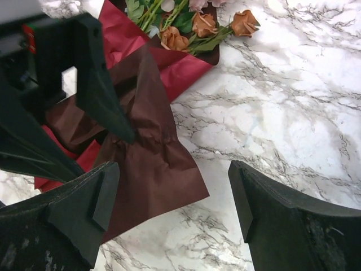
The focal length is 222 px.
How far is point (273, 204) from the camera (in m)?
0.080
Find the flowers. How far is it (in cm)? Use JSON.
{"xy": [203, 25], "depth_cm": 37.5}
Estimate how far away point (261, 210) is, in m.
0.092
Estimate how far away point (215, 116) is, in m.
0.390
